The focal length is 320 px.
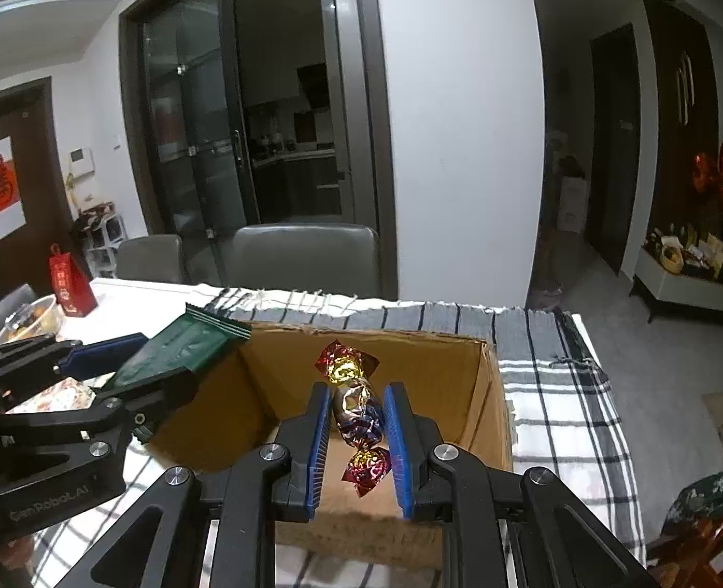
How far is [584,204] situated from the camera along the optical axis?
2581mm

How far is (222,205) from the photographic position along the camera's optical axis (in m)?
1.612

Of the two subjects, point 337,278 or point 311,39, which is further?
point 311,39

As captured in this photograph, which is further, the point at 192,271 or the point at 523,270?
the point at 192,271

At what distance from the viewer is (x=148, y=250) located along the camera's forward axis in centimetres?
78.0

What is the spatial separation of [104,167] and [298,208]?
2.198 metres

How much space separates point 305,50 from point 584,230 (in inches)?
137.82

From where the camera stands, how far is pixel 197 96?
1288mm

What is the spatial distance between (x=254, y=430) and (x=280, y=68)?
12.257ft

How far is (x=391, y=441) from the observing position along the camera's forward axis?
0.093m

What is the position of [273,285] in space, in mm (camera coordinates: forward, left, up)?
(678, 191, 18)

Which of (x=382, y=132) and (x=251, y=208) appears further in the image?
(x=251, y=208)

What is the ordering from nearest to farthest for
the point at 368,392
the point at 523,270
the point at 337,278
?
the point at 368,392
the point at 337,278
the point at 523,270

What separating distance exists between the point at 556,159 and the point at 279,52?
315.7 centimetres

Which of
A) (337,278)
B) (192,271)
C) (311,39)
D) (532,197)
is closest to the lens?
(337,278)

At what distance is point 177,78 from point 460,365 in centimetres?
194.2

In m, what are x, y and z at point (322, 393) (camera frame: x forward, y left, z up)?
(0.109, 0.014, -0.035)

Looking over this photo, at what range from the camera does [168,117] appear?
1.387m

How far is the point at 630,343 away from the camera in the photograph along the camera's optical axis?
1345 millimetres

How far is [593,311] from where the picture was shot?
64.97 inches

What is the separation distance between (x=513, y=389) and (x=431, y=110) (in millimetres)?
1040

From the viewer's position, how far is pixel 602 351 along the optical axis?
1.342m

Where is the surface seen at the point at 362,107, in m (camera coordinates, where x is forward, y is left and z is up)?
(1.186, -0.004, 0.790)
